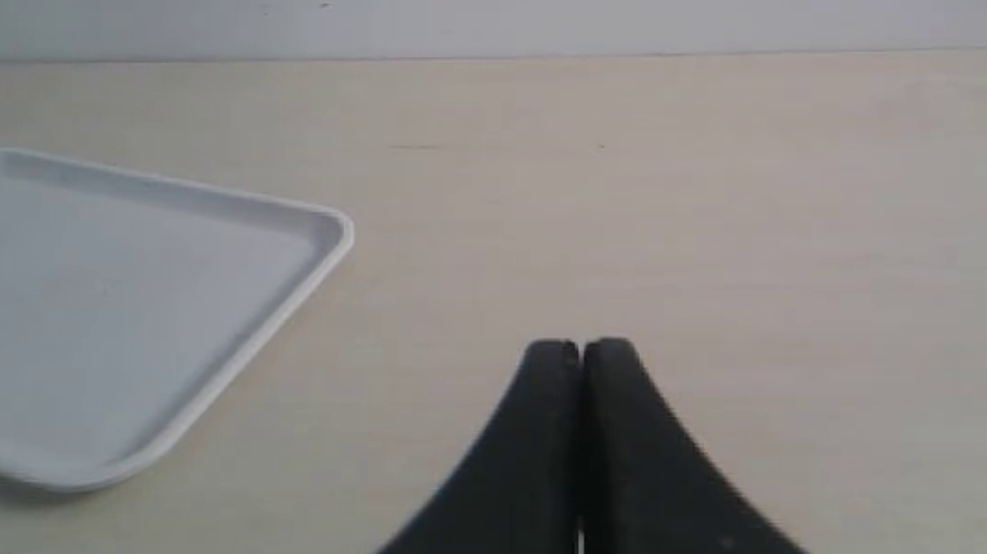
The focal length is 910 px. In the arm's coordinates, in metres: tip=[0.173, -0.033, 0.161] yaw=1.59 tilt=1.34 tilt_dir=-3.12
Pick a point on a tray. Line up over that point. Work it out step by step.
Tray: at (111, 285)
Where the gripper would land: below the picture
Error right in the picture: about -0.216 m
Error up in the picture: about 0.253 m
Picture right, in the arm's axes = (cos(yaw), sin(yaw)) = (cos(1.59), sin(1.59)) = (-0.019, 1.000)
Picture up, in the arm's axes = (-sin(yaw), cos(yaw)) = (-1.000, -0.019)
Move = error right * picture right + error up * picture up = -0.216 * (-0.019, 1.000) + 0.253 * (-1.000, -0.019) = (-0.249, -0.221) m
New position = tip + move = (0.173, -0.033) + (-0.249, -0.221) = (-0.076, -0.254) m
Length of the move = sqrt((-0.249)^2 + (-0.221)^2) = 0.333 m
Lined up before moving (within 0.02 m)? 0.333 >= 0.02, so no
